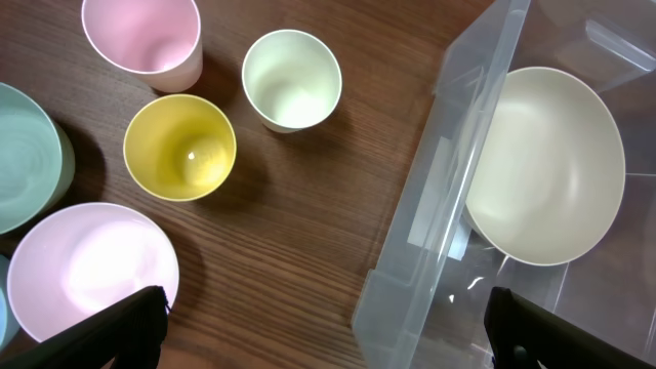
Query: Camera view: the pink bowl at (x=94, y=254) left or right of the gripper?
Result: Left
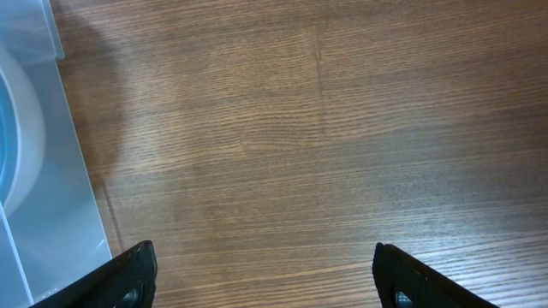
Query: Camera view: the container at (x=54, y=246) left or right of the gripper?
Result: Left
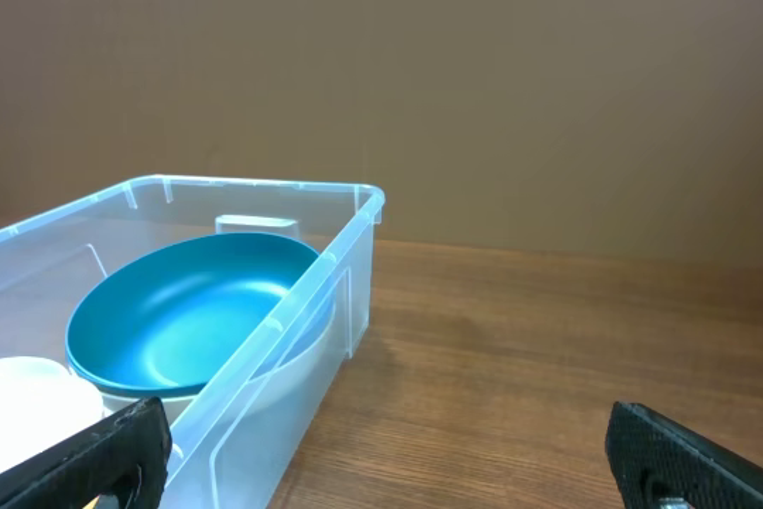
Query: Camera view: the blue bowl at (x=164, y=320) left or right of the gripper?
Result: Left
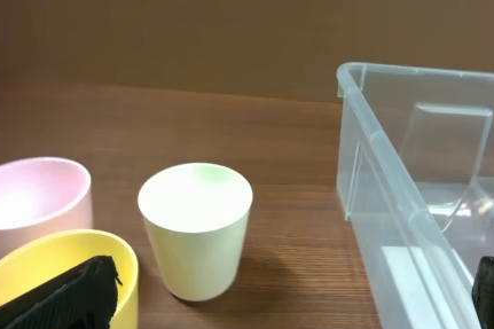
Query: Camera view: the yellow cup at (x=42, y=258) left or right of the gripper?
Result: Left
